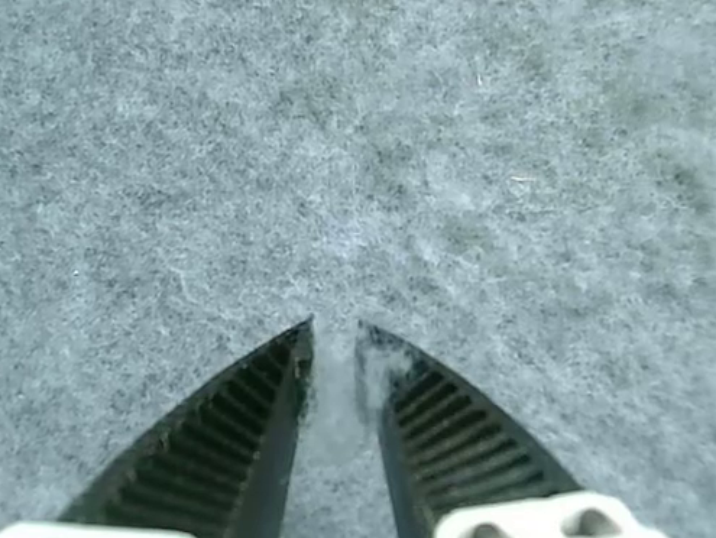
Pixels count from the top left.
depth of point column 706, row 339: 15 cm
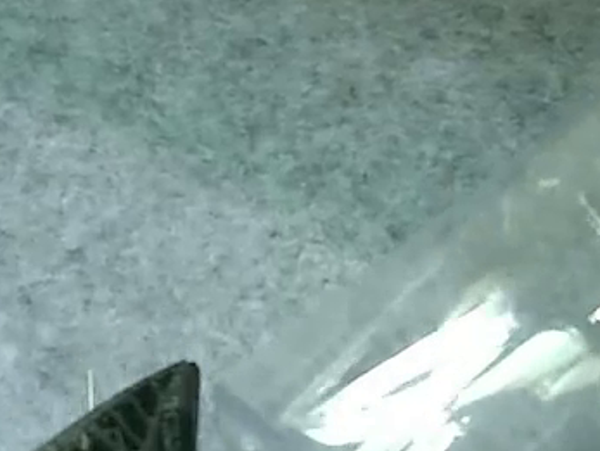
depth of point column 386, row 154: 16 cm
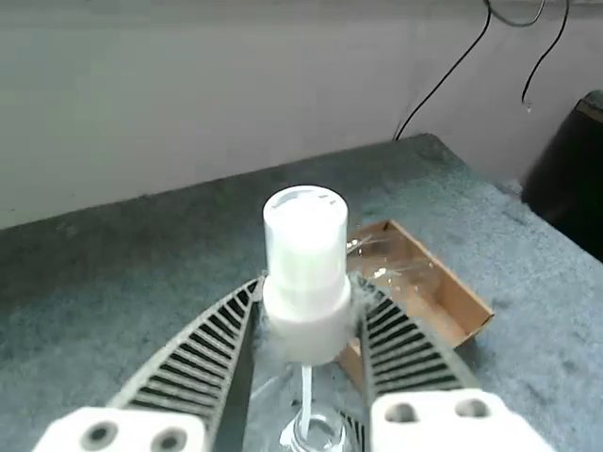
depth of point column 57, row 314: 39 cm
